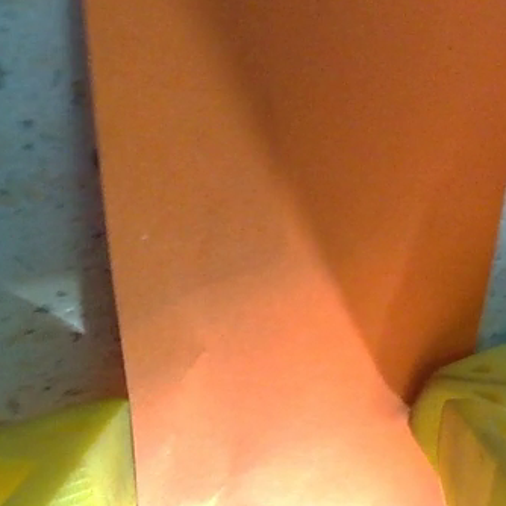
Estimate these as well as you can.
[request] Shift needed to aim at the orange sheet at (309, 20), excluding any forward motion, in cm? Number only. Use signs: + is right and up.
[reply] (0.3, 5.7)
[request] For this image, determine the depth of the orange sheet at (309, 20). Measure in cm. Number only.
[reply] 9.5
